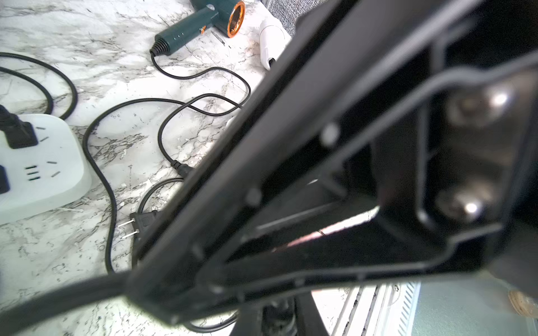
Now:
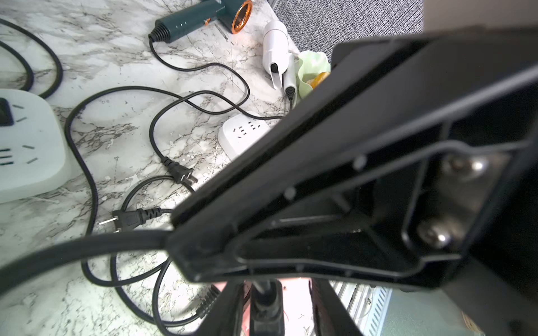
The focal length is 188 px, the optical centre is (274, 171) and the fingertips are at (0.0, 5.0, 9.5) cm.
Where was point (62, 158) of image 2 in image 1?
[81, 169]
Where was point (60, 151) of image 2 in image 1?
[79, 164]
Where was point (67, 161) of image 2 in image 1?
[86, 172]
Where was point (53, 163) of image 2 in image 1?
[74, 175]
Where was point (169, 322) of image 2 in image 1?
[200, 328]
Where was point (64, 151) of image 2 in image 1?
[82, 164]
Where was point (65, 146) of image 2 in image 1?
[84, 159]
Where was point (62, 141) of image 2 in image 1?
[80, 155]
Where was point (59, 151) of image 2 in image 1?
[78, 164]
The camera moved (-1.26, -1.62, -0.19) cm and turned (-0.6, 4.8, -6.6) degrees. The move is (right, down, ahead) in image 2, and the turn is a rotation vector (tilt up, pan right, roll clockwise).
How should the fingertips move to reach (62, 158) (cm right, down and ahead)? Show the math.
Match in image 1: (81, 169)
Lens distortion: small
Corrected for the turn = (81, 169) rotated by (0.6, -4.8, 6.6) degrees = (47, 141)
Parallax in y = 141 - 158 = -17 px
Pixels from centre = 141 - 171 = -30 px
Depth = (focal length * move down - pixels from centre * move ahead) / parallax = (188 * (-1.62) - (-30) * (-0.19)) / (-17) = (-304.56 - 5.7) / (-17) = -310.26 / (-17) = 18.3 cm
Right of the camera ~ -20.8 cm
Down from the camera ~ -1.2 cm
From the fingertips = (right, down, depth) - fingertips = (-20.8, -1.2, 18.3) - (0.0, 5.0, 9.5) = (-20.8, -6.2, 8.8) cm
Between the fingers? no
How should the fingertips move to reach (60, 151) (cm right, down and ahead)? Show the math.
Match in image 1: (79, 164)
Lens distortion: small
Corrected for the turn = (79, 164) rotated by (0.6, -4.8, 6.6) degrees = (45, 136)
Parallax in x = 45 - 60 = -15 px
Pixels from centre = 45 - 274 = -229 px
Depth = (focal length * move right - pixels from centre * move ahead) / parallax = (188 * (-1.26) - (-229) * (-0.19)) / (-15) = (-236.88 - 43.51) / (-15) = -280.39 / (-15) = 18.7 cm
Right of the camera ~ -21.4 cm
Down from the camera ~ -1.8 cm
From the fingertips = (right, down, depth) - fingertips = (-21.4, -1.8, 18.7) - (0.0, 5.0, 9.5) = (-21.4, -6.8, 9.2) cm
Between the fingers? no
